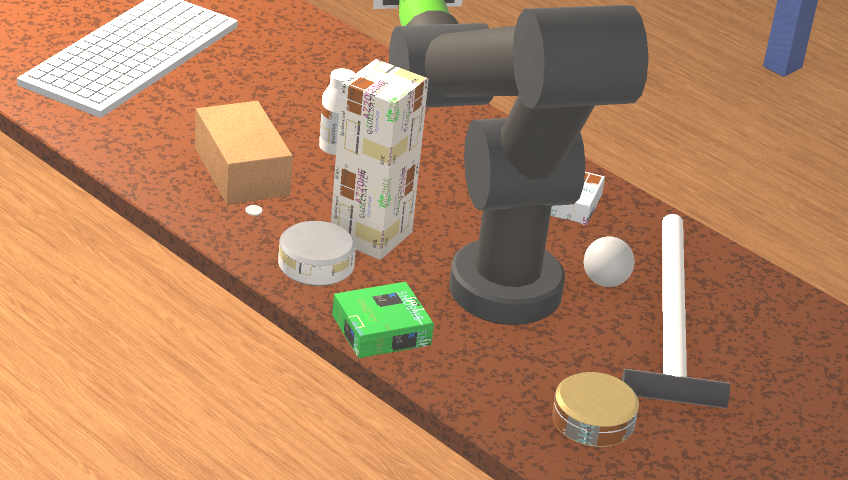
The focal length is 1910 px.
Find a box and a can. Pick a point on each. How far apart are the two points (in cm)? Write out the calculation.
Box: pixel (378, 156), depth ≈ 208.9 cm
Can: pixel (317, 253), depth ≈ 209.7 cm
Gap in the image plane ≈ 12.6 cm
Depth gap = 209.7 - 208.9 = 0.8 cm
Total distance = sqrt(gap in the image plane^2 + depth gap^2) = sqrt(12.6^2 + 0.8^2) = 12.6 cm
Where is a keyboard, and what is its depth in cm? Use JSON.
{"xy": [127, 55], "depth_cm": 245.5}
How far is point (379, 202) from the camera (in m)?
2.119
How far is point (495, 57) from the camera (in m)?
1.957
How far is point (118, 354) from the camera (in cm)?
301.2
